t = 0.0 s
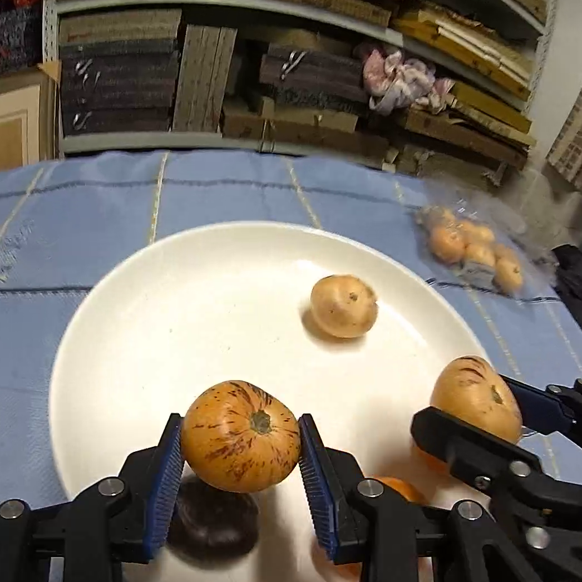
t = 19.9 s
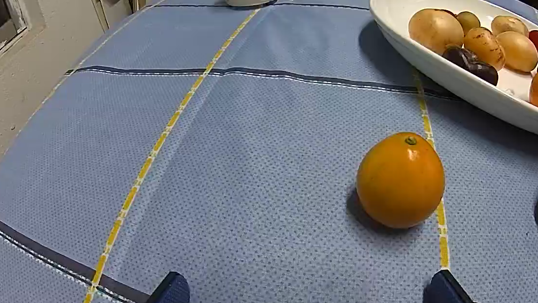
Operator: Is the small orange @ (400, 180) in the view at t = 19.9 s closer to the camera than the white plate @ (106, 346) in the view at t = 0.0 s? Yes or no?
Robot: yes
